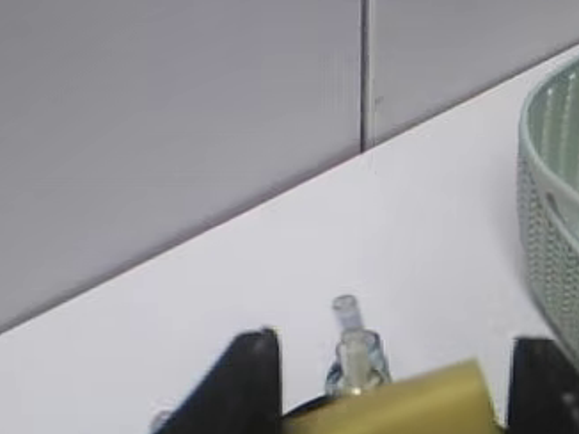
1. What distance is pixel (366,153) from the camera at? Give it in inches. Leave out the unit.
15.4
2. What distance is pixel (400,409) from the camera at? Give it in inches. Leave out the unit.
4.8
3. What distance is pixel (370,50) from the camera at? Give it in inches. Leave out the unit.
14.0
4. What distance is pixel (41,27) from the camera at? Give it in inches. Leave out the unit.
10.5
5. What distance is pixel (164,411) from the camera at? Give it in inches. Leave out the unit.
12.7
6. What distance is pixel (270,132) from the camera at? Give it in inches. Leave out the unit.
13.9
